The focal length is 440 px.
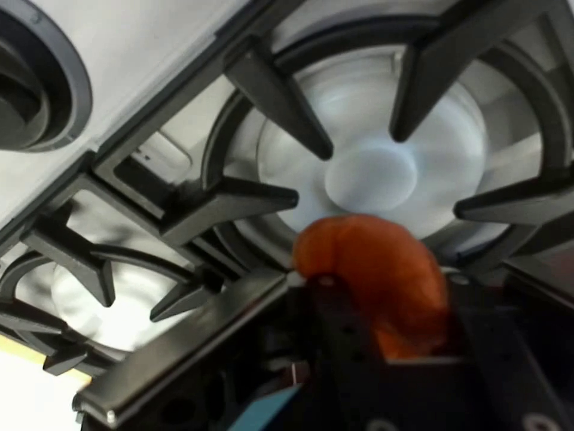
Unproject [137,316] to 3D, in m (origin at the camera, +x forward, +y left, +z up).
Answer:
(0.233, 0.080, -0.054)

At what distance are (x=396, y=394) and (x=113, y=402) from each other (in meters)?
0.054

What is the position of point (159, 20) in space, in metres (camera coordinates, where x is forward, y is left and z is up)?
(0.133, 0.039, 0.059)

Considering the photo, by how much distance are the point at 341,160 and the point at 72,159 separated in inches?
4.08

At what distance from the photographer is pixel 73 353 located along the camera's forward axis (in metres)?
0.243

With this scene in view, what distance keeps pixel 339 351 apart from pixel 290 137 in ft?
0.303

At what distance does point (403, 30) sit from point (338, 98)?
0.030m

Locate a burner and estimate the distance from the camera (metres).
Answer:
[373,173], 0.171 metres

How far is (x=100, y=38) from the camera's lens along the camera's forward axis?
13.5 centimetres

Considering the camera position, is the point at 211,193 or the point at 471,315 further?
the point at 211,193

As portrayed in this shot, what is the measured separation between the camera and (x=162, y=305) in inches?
8.60

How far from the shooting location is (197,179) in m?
0.179

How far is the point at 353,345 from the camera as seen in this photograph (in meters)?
0.093

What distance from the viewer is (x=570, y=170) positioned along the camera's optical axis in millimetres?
161

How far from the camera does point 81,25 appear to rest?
0.432ft

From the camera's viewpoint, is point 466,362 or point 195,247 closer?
point 466,362

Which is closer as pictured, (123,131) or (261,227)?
(123,131)

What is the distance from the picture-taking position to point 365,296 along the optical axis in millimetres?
131
